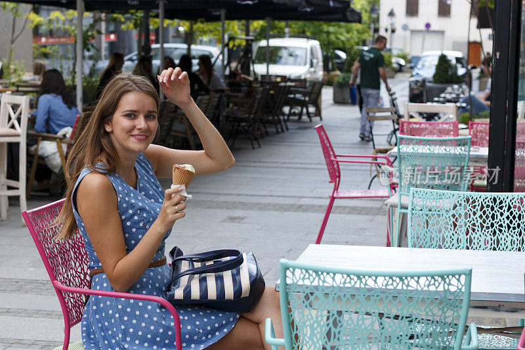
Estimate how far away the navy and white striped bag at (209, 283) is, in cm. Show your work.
Opposite edges: (170, 274), (265, 285)
Actual size ≈ 33.2 cm
Size in pixels = √((265 - 170)² + (285 - 274)²) = 96 px
Focal length ≈ 740 px
Distance from the camera = focal length × actual size / size in pixels = 740 × 33.2 / 96 = 255.9 cm
